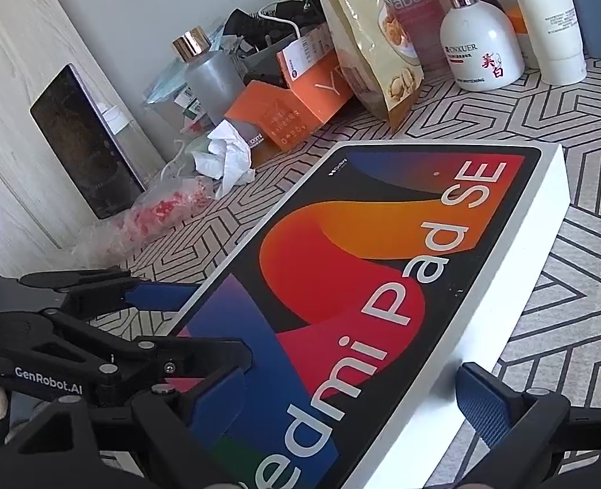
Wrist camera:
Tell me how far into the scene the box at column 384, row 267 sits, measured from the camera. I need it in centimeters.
19.7 centimeters or so.
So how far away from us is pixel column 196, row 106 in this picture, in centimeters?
That's 55.4 centimeters.
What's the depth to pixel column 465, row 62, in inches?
Somewhere near 14.2 inches.
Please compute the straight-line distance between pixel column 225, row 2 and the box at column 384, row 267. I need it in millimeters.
I get 642 millimeters.
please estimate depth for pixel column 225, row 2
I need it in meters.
Roughly 0.644 meters.
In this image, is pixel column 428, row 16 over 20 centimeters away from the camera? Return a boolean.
True
